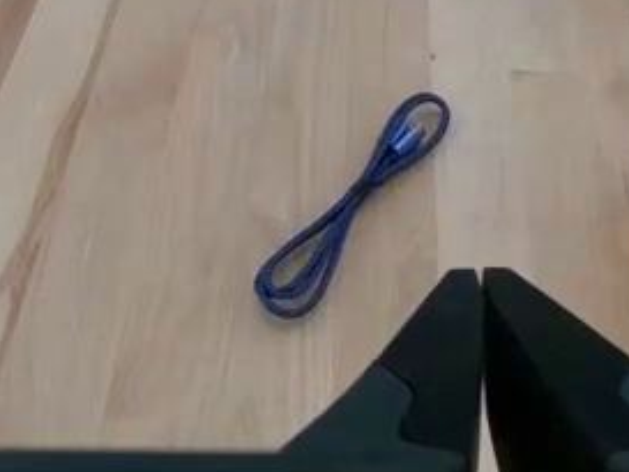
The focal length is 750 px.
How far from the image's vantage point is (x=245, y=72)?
0.42 metres

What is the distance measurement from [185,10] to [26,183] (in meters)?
0.14

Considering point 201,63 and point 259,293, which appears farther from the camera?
point 201,63

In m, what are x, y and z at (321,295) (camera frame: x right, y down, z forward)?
(0.004, 0.026, 0.343)

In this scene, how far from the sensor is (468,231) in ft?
1.20

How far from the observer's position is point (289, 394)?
323 millimetres

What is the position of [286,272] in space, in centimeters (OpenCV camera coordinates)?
(-1.2, 1.6, 35.3)

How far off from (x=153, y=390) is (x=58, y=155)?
0.14 meters

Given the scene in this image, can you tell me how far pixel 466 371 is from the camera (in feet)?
0.24

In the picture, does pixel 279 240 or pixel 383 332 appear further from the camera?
pixel 279 240

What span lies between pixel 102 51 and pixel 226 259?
15.6 centimetres

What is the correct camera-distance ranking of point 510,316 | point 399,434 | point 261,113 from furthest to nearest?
point 261,113, point 510,316, point 399,434

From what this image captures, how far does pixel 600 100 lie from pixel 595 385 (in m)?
0.38

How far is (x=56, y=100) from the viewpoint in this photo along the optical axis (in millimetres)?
410

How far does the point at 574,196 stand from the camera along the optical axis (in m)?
0.38

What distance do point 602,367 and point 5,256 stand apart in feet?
1.09

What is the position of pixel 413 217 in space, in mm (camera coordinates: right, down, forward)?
(50, -9, 369)

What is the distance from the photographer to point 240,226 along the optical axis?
0.37 meters

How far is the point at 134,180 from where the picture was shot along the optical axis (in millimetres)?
382

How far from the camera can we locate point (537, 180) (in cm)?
38.1

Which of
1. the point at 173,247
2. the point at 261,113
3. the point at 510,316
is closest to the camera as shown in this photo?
the point at 510,316

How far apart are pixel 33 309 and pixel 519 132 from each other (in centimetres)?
25.5

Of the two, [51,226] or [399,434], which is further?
[51,226]
